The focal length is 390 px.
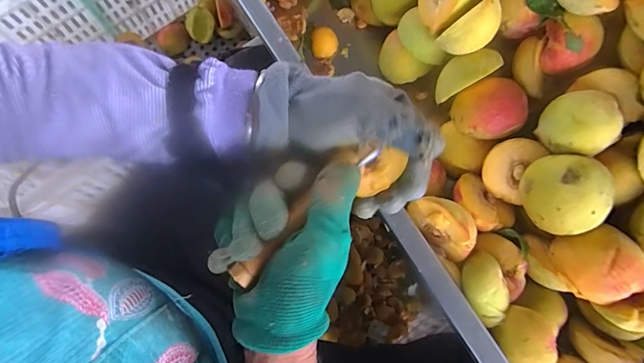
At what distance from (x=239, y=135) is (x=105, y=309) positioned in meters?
0.14

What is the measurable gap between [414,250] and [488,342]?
0.10m

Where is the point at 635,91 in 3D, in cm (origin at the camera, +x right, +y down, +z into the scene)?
(26.6, -7.6, 33.4)

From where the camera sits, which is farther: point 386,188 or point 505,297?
point 505,297

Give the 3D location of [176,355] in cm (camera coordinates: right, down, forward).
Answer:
(-9.2, 11.0, 25.0)

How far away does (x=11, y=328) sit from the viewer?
197mm

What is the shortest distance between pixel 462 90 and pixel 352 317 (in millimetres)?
376

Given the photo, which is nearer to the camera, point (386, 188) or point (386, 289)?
point (386, 188)

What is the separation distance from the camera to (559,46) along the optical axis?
345mm

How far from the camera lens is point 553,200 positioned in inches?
12.96

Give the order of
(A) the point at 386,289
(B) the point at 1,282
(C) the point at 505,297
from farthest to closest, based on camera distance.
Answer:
(A) the point at 386,289 → (C) the point at 505,297 → (B) the point at 1,282

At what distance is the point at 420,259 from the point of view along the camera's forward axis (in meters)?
0.35

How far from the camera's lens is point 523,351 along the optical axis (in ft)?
1.08

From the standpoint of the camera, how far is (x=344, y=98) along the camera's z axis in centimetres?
25.8

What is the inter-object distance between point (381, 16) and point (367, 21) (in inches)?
1.12

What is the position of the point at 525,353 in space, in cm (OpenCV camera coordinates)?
(16.9, 14.3, 32.8)

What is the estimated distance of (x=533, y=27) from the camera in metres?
0.37

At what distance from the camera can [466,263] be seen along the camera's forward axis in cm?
36.1

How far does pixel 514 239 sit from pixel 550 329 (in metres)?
0.08

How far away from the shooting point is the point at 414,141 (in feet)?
0.84

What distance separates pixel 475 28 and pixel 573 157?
0.448 ft

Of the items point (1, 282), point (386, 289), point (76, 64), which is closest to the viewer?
point (1, 282)

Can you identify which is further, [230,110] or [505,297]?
[505,297]
